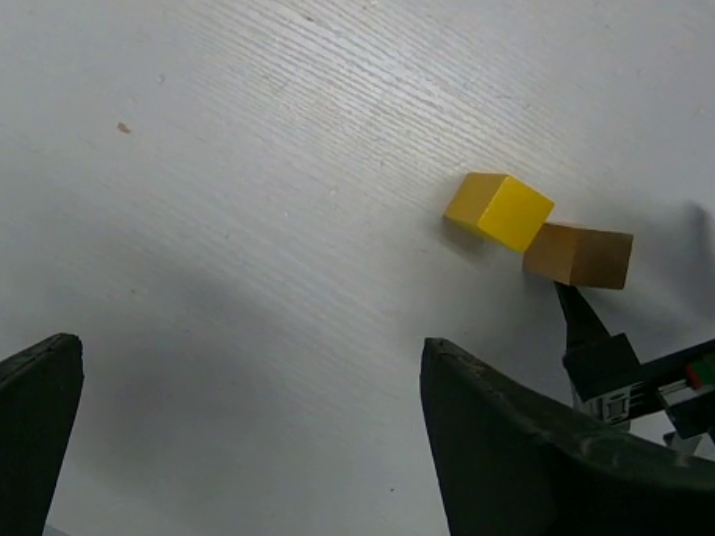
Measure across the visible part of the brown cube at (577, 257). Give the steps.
Physical size ≈ 2.3 cm
Edges: (574, 285), (581, 229)
Apparent size = √((581 - 574)² + (285 - 229)²) = 56 px
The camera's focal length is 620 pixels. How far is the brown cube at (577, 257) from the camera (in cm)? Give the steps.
Depth = focal length × physical size / apparent size = 620 × 2.3 / 56 = 25.5 cm
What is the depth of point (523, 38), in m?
0.288
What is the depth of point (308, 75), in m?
0.290
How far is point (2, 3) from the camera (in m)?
0.284
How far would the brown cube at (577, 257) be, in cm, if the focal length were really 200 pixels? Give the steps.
Depth = focal length × physical size / apparent size = 200 × 2.3 / 56 = 8.2 cm
